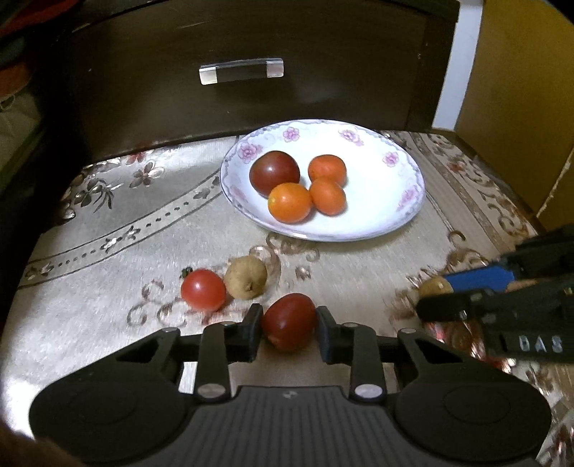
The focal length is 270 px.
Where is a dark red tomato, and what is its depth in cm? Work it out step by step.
Location: (288, 320)
Edges: (269, 342), (314, 304)
Span in pixels = √((314 − 269)² + (342 − 304)²) = 59 px
Actual span ≈ 3.2 cm
Depth = focal length × actual span / span in pixels = 270 × 3.2 / 59 = 14.6 cm
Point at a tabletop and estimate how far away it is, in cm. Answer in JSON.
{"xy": [107, 287], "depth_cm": 17.8}
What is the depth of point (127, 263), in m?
0.195
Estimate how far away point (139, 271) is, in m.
0.190
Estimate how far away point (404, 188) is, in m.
0.224
